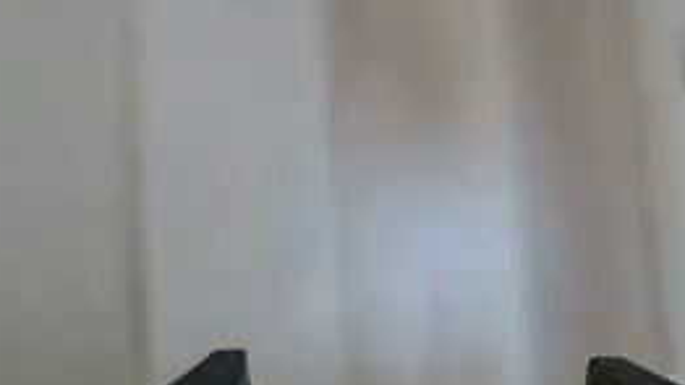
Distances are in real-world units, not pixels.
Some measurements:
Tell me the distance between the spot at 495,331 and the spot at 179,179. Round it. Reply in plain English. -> 8 centimetres or so.
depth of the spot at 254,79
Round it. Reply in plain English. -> Approximately 20 centimetres.
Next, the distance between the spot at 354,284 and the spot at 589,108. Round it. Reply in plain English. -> Around 7 centimetres.
